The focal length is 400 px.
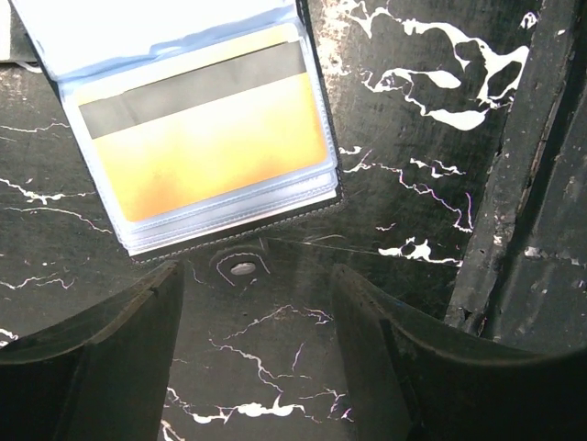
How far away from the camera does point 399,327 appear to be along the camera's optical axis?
0.281 feet

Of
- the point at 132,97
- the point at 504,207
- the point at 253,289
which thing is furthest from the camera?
the point at 504,207

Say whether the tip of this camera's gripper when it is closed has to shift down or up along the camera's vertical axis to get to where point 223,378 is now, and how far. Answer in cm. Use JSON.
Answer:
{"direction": "down", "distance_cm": 6.1}

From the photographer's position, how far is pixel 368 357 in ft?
0.316

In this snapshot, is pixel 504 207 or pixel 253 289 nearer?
pixel 253 289

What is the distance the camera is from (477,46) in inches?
6.96

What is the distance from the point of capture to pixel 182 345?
188 mm

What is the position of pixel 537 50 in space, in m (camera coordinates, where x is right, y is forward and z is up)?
(0.109, 0.187, 0.077)

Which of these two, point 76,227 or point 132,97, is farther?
point 76,227

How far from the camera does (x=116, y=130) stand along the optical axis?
0.144m

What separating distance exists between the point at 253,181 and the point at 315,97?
0.135 feet

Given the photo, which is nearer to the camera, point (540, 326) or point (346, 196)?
point (346, 196)

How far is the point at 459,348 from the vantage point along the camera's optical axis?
7.1 cm

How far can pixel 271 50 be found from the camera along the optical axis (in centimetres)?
14.9

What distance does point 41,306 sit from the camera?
6.73 inches

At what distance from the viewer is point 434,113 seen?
181 millimetres

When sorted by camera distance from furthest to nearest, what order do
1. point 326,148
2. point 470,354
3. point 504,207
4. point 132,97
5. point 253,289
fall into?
point 504,207 > point 253,289 > point 326,148 > point 132,97 > point 470,354

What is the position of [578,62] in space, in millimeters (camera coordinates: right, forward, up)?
(131, 193, 73)

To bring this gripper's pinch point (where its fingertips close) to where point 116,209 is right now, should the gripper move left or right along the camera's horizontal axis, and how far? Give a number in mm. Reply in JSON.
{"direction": "left", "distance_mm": 56}

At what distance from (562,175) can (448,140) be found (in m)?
0.068

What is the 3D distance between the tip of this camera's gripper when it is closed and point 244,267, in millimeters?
36

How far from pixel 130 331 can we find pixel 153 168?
8.1cm

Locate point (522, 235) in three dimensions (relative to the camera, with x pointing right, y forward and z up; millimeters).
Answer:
(118, 214, -8)

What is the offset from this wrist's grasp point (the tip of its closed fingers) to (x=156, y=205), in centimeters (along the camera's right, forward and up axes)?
(-4.0, 0.7, 2.5)

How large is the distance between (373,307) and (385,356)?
16mm

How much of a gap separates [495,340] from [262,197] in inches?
6.19

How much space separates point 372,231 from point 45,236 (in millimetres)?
148
